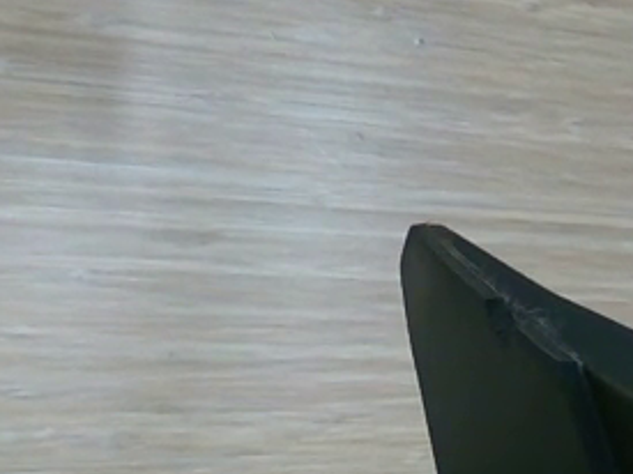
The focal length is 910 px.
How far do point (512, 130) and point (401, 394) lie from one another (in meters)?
0.118

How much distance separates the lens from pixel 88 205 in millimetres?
318

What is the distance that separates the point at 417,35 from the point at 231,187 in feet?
0.304

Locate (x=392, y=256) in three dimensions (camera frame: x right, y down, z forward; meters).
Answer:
(0.029, 0.007, 0.370)

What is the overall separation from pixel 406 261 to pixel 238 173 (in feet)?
0.623

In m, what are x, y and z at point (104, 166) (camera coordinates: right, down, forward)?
(-0.075, -0.025, 0.316)

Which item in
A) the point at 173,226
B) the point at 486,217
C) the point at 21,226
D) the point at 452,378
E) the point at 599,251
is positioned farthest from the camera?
the point at 599,251

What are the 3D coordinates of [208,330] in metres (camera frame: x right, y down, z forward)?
(-0.042, 0.035, 0.349)

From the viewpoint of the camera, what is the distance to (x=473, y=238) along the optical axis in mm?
382

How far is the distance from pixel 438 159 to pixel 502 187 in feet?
0.108

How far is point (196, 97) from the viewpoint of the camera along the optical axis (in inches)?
12.64

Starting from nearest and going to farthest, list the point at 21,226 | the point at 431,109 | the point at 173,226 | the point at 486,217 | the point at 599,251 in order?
the point at 21,226
the point at 173,226
the point at 431,109
the point at 486,217
the point at 599,251

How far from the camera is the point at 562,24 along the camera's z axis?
1.212 ft

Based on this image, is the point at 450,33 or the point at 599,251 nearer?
the point at 450,33

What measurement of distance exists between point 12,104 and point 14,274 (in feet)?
0.200

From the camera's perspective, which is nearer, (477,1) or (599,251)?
(477,1)

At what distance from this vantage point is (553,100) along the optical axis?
1.239 feet

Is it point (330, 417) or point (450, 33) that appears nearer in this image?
point (450, 33)

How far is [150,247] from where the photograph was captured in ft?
1.086

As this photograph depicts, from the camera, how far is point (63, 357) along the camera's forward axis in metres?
0.330

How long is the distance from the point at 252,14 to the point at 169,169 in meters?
0.063

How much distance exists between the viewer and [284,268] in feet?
1.160

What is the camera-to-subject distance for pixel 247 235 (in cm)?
34.4
